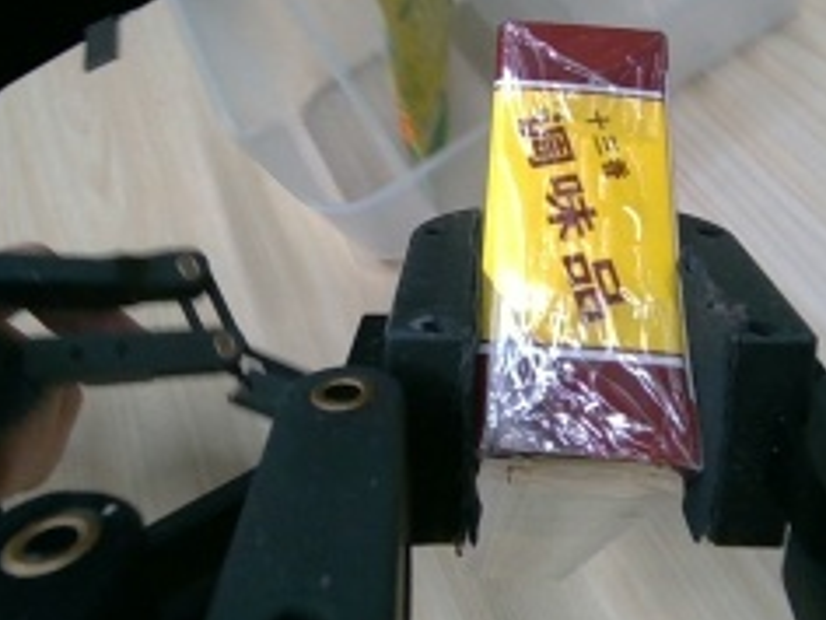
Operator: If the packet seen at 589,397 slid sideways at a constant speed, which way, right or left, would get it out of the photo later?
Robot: left
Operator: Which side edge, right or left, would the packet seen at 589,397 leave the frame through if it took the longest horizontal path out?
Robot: left
